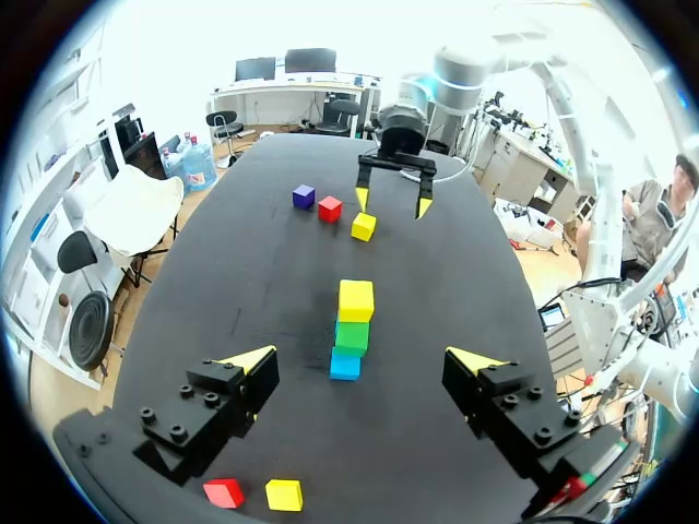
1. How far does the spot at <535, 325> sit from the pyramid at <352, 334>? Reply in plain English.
Best guess: 13.5 in.
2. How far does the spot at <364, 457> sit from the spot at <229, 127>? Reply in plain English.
Best guess: 96.1 in.
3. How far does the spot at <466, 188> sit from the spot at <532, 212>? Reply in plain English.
Best guess: 70.4 in.
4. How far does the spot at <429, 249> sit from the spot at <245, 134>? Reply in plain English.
Best guess: 120.6 in.
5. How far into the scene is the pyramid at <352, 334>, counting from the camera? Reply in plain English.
The depth is 8.5 in.
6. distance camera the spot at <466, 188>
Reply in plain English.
Close to 22.2 in.
